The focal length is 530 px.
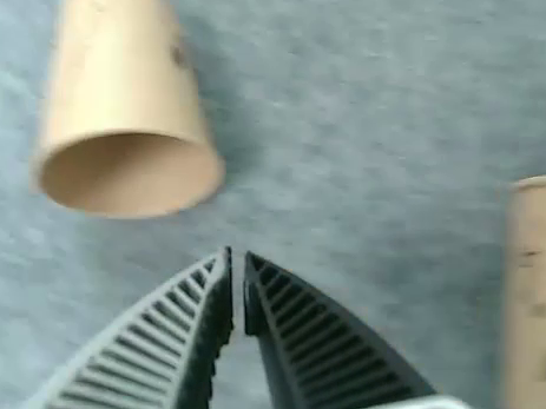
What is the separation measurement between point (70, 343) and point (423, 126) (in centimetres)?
16.3

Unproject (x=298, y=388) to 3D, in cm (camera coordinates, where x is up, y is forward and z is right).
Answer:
(-2.9, 8.7, 0.4)

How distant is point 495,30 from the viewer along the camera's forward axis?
21.5 cm

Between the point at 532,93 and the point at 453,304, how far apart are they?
0.296 feet

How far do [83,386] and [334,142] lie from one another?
5.92 inches

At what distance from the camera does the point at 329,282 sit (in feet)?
0.696

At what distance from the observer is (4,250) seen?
21.7 centimetres

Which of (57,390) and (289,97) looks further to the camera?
(289,97)

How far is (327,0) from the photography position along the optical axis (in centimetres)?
21.7

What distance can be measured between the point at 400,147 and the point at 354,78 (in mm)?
34

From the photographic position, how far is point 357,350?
0.305ft

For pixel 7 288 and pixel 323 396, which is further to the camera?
pixel 7 288

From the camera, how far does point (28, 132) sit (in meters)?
0.221

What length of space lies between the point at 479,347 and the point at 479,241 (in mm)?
40

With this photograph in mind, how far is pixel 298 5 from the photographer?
21.7 cm

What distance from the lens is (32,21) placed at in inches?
8.83

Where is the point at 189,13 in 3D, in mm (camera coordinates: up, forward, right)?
(79, 218, -35)

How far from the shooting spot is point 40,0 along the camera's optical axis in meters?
0.225

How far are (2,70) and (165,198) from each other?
3.61 inches

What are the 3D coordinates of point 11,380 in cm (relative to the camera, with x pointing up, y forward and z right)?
(-6.6, 21.0, -9.9)

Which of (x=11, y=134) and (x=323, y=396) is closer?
(x=323, y=396)
